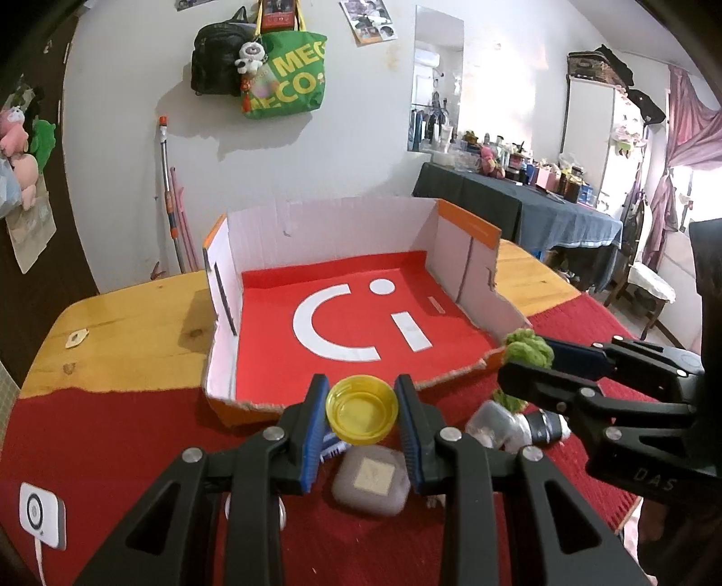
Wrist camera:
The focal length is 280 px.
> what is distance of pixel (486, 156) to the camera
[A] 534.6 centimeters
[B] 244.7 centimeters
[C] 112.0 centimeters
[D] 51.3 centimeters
C
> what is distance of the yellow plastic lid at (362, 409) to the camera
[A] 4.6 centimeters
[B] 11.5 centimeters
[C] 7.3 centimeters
B
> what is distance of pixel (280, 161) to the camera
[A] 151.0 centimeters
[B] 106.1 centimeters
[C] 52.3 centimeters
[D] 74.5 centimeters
B
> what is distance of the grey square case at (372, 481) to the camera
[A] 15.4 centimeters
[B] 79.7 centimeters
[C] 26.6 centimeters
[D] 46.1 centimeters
A
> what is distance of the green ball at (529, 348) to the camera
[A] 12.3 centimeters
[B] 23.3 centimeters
A
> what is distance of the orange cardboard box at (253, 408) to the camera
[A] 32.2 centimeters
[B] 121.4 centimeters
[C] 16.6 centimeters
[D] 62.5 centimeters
C
